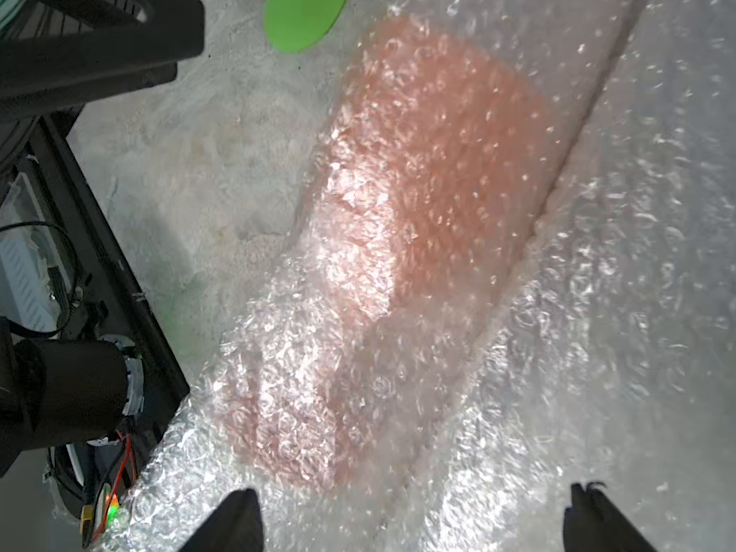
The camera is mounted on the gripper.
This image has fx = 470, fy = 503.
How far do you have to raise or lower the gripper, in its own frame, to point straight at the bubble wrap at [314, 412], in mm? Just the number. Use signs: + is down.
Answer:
50
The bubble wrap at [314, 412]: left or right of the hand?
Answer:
left
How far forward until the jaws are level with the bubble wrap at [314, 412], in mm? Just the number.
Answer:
78
